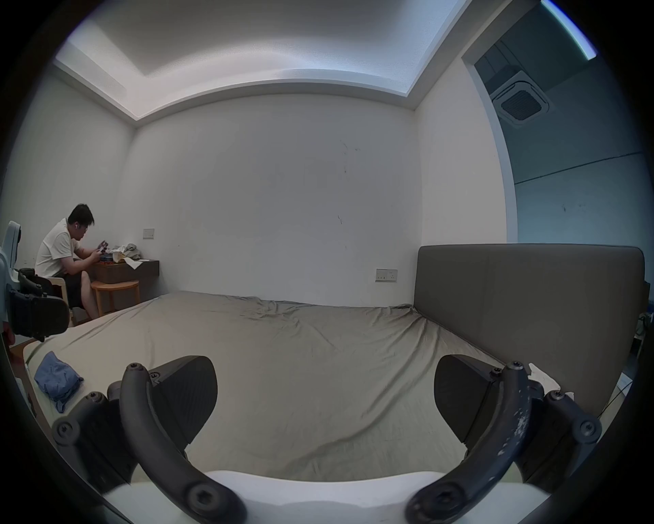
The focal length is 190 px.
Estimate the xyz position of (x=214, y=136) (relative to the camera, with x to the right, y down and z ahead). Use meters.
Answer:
(-1.014, -1.135, 1.305)

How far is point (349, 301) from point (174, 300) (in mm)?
1317

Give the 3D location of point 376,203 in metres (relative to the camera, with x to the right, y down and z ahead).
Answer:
(0.382, -0.455, 1.424)

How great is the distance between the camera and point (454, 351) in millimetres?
696

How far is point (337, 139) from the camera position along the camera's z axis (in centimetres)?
137.9

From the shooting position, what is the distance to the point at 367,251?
1.441 m

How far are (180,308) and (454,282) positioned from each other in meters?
1.667

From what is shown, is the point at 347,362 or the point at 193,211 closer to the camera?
the point at 347,362

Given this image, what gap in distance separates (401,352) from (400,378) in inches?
7.63

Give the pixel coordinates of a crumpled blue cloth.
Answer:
(57, 378)

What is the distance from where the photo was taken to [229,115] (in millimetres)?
1299

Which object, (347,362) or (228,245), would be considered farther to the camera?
(228,245)

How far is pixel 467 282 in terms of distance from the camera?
32.38 inches

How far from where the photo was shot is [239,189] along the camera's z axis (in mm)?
1360

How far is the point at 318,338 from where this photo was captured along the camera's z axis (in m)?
0.870

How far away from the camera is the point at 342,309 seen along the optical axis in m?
1.361

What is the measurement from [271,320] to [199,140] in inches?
67.71

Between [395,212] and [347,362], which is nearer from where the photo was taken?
[347,362]
